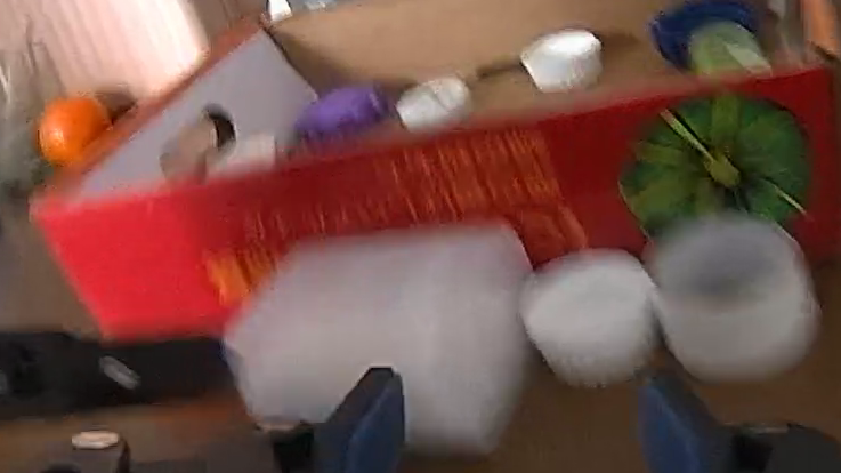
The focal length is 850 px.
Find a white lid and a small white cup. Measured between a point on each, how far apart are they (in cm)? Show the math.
White lid: pixel (591, 312), depth ≈ 24.1 cm
Small white cup: pixel (737, 295), depth ≈ 21.5 cm
Gap across the image ≈ 3.7 cm
Depth gap = 24.1 - 21.5 = 2.6 cm
Straight-line distance = sqrt(gap across the image^2 + depth gap^2) = sqrt(3.7^2 + 2.6^2) = 4.5 cm
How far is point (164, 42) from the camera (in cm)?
62.8
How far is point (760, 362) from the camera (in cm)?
22.1
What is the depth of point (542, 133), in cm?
24.5
